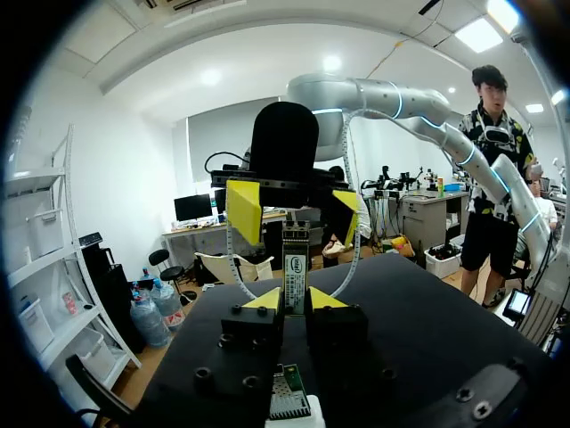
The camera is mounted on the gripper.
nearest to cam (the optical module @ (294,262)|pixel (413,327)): The optical module @ (294,262)
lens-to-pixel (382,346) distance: 245 mm
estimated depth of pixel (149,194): 1951 mm
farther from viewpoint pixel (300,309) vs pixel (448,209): Pixel (448,209)
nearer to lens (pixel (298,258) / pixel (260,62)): Pixel (298,258)
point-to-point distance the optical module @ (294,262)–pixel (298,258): 4 mm
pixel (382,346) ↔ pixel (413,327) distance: 77 mm
